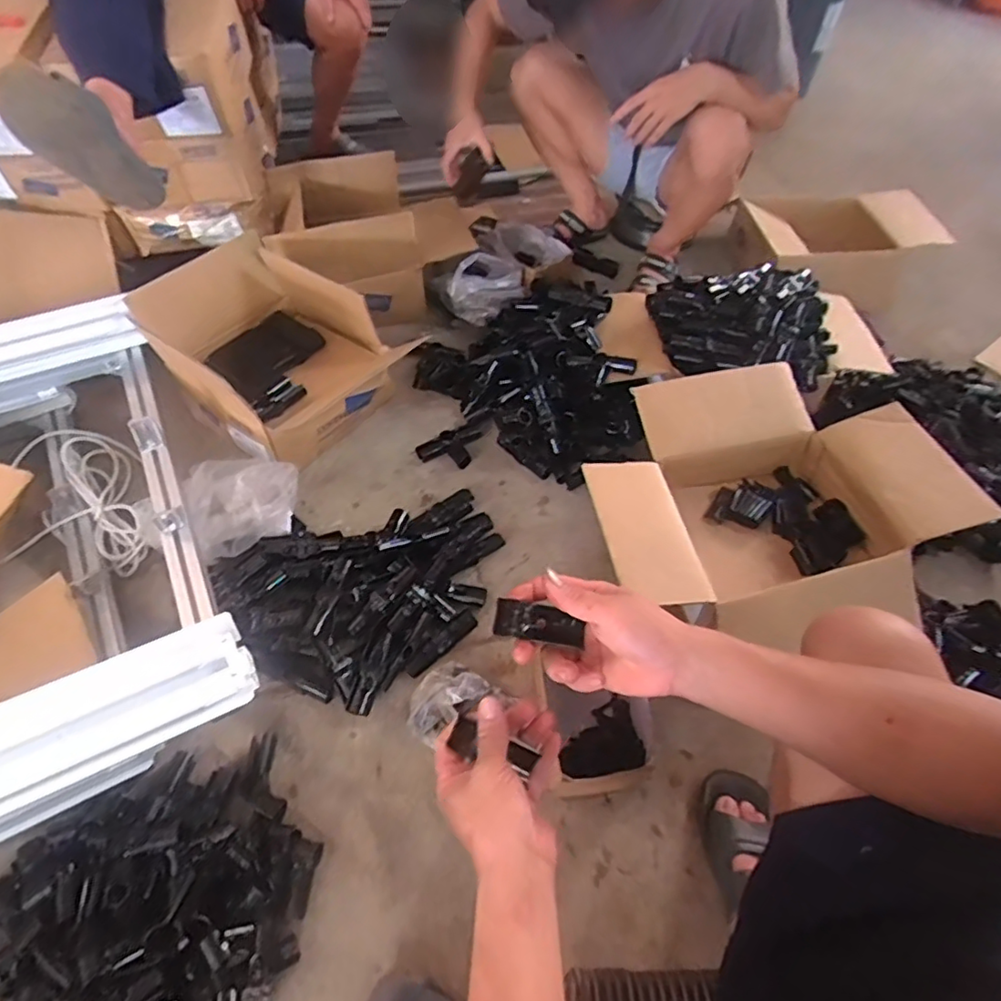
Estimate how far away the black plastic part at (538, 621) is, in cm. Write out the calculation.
Edge pixels: (494, 617), (585, 632)
Real span ≈ 8.0 cm
Span in the image = √((585 - 494)² + (632 - 617)²) = 92 px
Focal length ≈ 600 px
Distance = focal length · real span / span in the image = 600 · 8.0 / 92 = 52.2 cm
